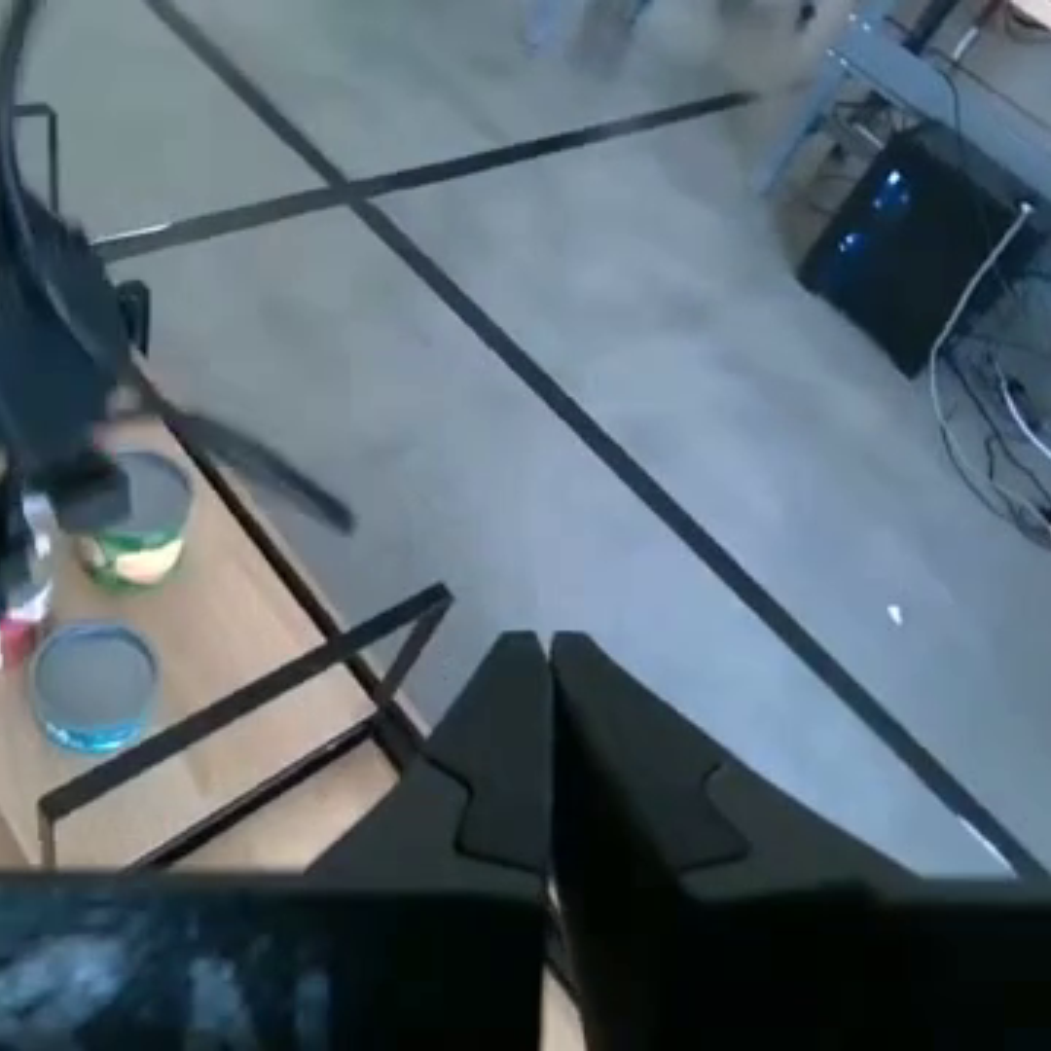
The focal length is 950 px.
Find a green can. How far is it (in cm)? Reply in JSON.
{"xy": [129, 553], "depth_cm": 52.9}
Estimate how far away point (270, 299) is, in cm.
216.1
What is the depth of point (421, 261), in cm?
240.8
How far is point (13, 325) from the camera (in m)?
0.263
